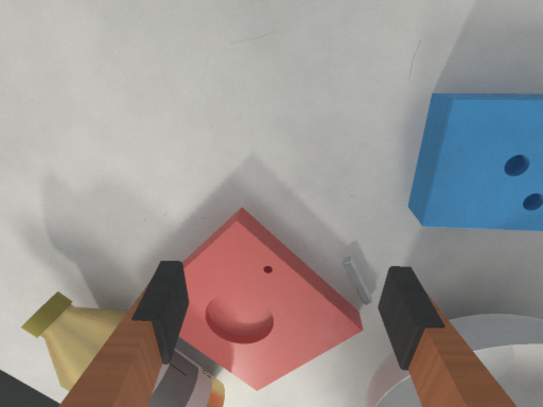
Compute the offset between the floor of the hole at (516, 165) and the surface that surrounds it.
approx. 1.0cm
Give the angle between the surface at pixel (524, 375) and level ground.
approx. 27 degrees
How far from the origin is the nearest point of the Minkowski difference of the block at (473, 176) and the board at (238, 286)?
approx. 7.8cm
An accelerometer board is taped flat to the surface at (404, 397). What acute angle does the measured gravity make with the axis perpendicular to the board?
approx. 32 degrees
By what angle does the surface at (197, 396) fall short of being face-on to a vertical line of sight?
approx. 78 degrees
